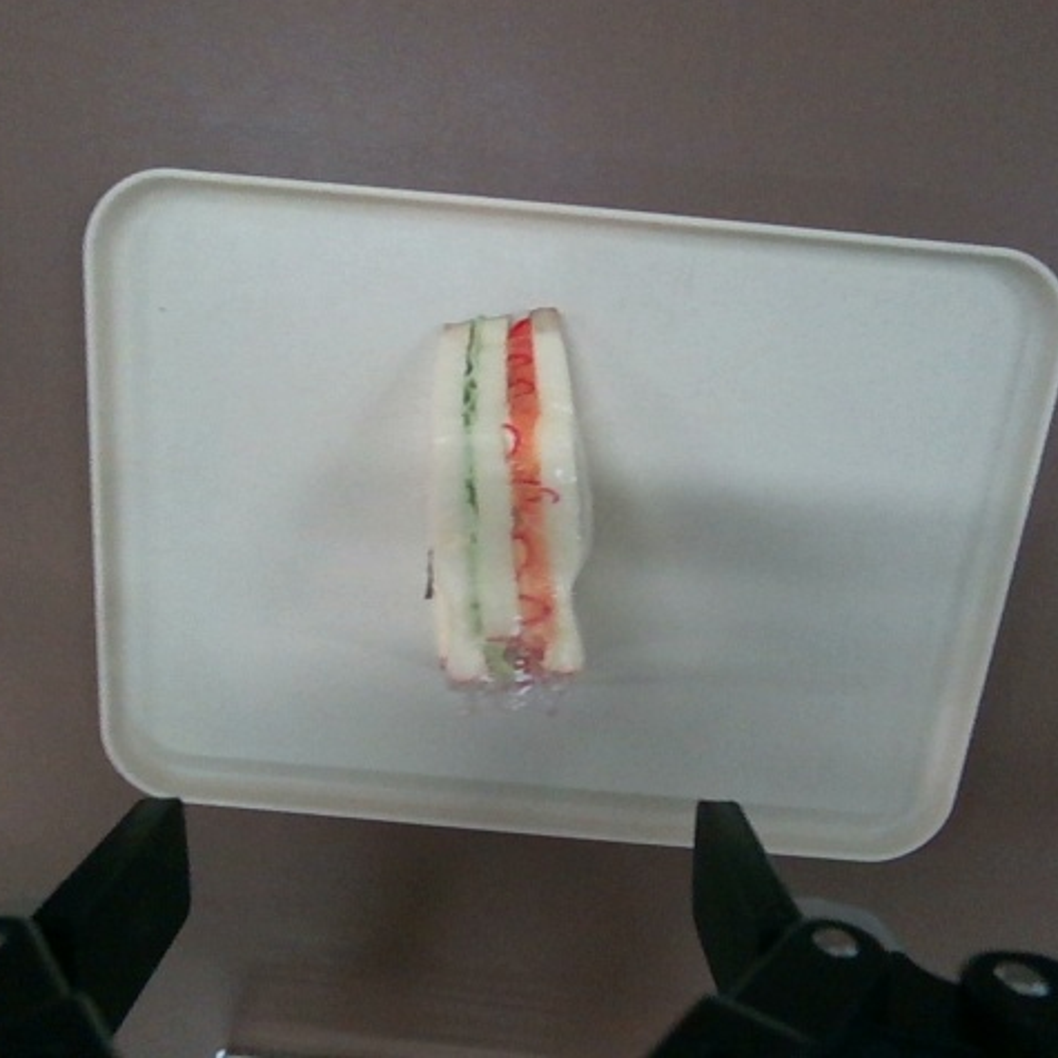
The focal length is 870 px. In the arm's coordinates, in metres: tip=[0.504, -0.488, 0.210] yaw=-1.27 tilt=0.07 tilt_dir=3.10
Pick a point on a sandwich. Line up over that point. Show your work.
Sandwich: pixel (511, 502)
Where the gripper would land: (486, 576)
Gap right in the picture ≈ 0.010 m
Gap up in the picture ≈ 0.027 m
Picture right, in the arm's axes = (cos(yaw), sin(yaw)) = (cos(-1.27), sin(-1.27)) = (0.296, -0.955)
Picture up, in the arm's axes = (-sin(yaw), cos(yaw)) = (0.955, 0.296)
Move = gap right · picture right + gap up · picture up = 0.010 · (0.296, -0.955) + 0.027 · (0.955, 0.296) = (0.029, -0.002) m
New position = tip + move = (0.504, -0.488) + (0.029, -0.002) = (0.533, -0.490) m
Distance to move = √(0.029² + (-0.002)²) = 0.029 m
Already lined up (within 0.02 m)? 0.029 ≥ 0.02, so no
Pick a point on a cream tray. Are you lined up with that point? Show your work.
Cream tray: pixel (796, 549)
Where the gripper would land: (486, 576)
Gap right in the picture ≈ 0.126 m
Gap up in the picture ≈ -0.001 m
Picture right, in the arm's axes = (cos(yaw), sin(yaw)) = (cos(-1.27), sin(-1.27)) = (0.296, -0.955)
Picture up, in the arm's axes = (-sin(yaw), cos(yaw)) = (0.955, 0.296)
Move = gap right · picture right + gap up · picture up = 0.126 · (0.296, -0.955) + (-0.001) · (0.955, 0.296) = (0.036, -0.121) m
New position = tip + move = (0.504, -0.488) + (0.036, -0.121) = (0.540, -0.609) m
Distance to move = √(0.036² + (-0.121)²) = 0.126 m
Lined up (within 0.02 m)? 0.126 ≥ 0.02, so no
